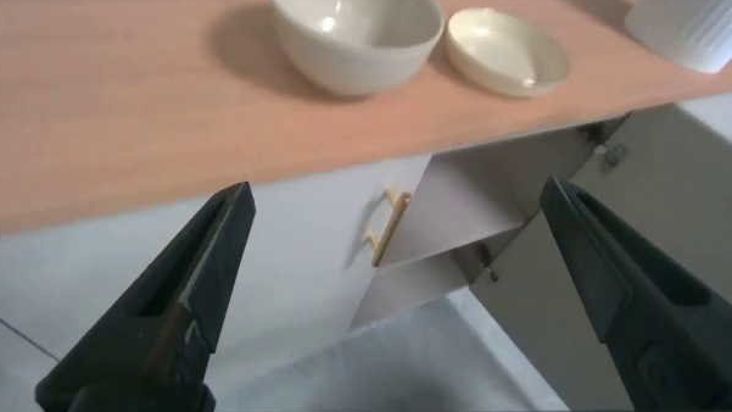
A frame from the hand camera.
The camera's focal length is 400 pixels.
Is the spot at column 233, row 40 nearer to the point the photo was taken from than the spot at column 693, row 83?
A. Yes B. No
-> A. Yes
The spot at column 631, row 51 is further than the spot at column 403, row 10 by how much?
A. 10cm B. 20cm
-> B. 20cm
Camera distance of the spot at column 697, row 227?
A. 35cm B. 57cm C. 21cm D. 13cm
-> B. 57cm
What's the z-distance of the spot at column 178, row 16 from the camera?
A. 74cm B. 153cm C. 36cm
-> C. 36cm
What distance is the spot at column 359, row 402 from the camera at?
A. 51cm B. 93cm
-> B. 93cm
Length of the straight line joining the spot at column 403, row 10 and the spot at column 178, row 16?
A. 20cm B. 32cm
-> A. 20cm
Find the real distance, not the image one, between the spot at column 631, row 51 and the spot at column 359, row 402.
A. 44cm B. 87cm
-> B. 87cm
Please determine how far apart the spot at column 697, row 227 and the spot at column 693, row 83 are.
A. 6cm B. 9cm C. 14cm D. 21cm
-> D. 21cm
